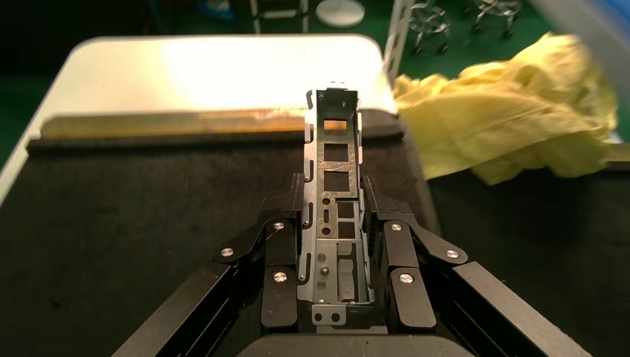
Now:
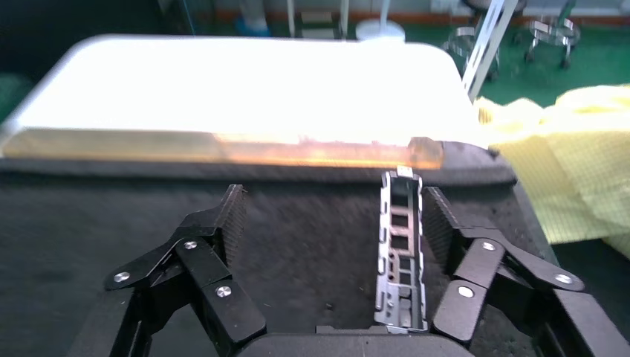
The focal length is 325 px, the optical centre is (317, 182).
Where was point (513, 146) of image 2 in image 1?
[412, 110]
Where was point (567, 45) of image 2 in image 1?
[509, 17]
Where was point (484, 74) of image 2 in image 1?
[398, 57]
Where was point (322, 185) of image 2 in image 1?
[276, 143]
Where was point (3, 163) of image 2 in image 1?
[48, 142]
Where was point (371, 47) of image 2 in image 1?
[314, 39]
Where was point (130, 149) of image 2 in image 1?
[139, 127]
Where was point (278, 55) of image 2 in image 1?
[241, 49]
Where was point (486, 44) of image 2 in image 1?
[396, 35]
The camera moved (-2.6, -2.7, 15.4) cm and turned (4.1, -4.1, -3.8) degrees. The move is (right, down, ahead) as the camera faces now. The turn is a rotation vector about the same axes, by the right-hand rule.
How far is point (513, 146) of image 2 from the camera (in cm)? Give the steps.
Match in image 1: (412, 110)
Lens distortion: small
With the camera's turn undone = (412, 110) rotated by (-4.1, 4.1, 3.8) degrees = (440, 140)
Shift in x = 440 − 513 = -73 px
Pixels from centre = 440 − 317 = 123 px
Depth = (focal length × move right − pixels from centre × move ahead) ÷ shift = (325 × (-2.6) − 123 × 15.4) ÷ (-73) = (-845 − 1894.2) ÷ (-73) = -2739.2 ÷ (-73) = 37.5 cm
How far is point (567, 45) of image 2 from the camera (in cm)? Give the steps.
Match in image 1: (509, 17)
Lens distortion: small
With the camera's turn undone = (509, 17) rotated by (-4.1, 4.1, 3.8) degrees = (545, 52)
Shift in x = 545 − 567 = -22 px
Pixels from centre = 545 − 317 = 228 px
Depth = (focal length × move right − pixels from centre × move ahead) ÷ shift = (325 × (-2.6) − 228 × 15.4) ÷ (-22) = (-845 − 3511.2) ÷ (-22) = -4356.2 ÷ (-22) = 198.0 cm
